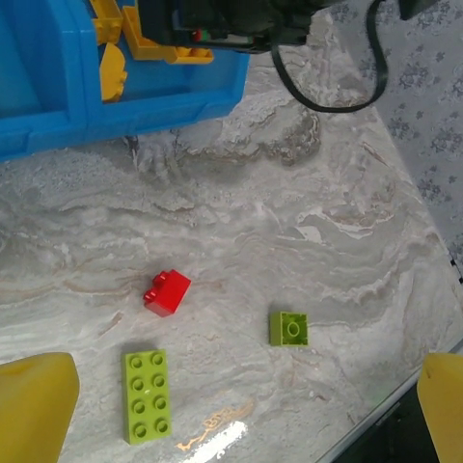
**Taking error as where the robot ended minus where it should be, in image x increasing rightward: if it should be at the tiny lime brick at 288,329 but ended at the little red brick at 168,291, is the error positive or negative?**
Negative

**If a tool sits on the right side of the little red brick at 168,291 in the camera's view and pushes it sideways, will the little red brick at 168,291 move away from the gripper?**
Yes

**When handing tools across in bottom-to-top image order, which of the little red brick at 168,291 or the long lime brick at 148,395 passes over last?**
The little red brick

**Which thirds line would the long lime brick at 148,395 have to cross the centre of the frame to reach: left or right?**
Right

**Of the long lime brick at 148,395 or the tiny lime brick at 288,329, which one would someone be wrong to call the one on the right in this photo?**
The long lime brick

